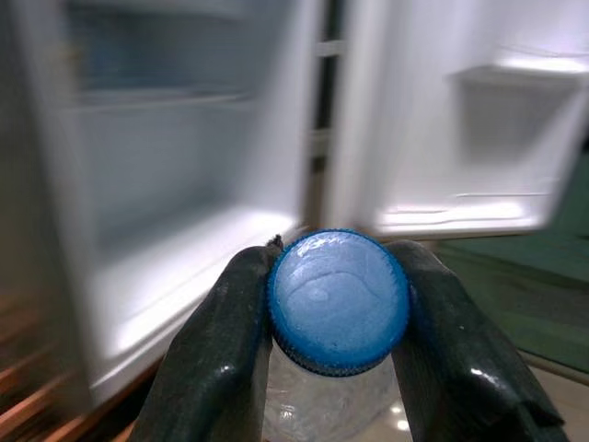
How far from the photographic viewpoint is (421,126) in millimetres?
541

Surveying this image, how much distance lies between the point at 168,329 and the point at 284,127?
321mm

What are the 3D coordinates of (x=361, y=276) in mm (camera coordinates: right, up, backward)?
(13, -11, -75)

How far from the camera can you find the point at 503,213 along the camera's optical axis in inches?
23.12

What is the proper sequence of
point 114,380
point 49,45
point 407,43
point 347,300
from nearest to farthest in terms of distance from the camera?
point 347,300
point 49,45
point 114,380
point 407,43

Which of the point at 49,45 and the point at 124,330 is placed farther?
the point at 124,330

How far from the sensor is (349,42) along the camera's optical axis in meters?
0.475

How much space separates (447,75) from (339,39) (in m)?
0.160

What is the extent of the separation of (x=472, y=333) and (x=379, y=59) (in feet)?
1.543

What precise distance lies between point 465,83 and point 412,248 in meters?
0.519

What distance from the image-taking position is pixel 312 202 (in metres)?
0.577

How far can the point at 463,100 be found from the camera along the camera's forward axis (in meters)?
0.530

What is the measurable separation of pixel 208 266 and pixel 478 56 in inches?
17.79

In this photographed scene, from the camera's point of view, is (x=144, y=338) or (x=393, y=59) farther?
(x=393, y=59)

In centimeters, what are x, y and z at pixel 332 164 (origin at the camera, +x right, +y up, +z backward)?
(5.0, 8.1, -54.1)

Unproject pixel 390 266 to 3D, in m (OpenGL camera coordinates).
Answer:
(0.019, -0.009, -0.077)

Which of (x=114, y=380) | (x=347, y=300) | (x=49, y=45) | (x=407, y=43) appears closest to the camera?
(x=347, y=300)

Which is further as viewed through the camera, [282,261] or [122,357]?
[122,357]

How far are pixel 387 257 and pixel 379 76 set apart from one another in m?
0.455

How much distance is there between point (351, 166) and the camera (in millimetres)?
527

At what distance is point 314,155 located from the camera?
0.548 m

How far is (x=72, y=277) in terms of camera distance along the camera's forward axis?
276 millimetres

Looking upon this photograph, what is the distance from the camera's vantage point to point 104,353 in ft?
1.076
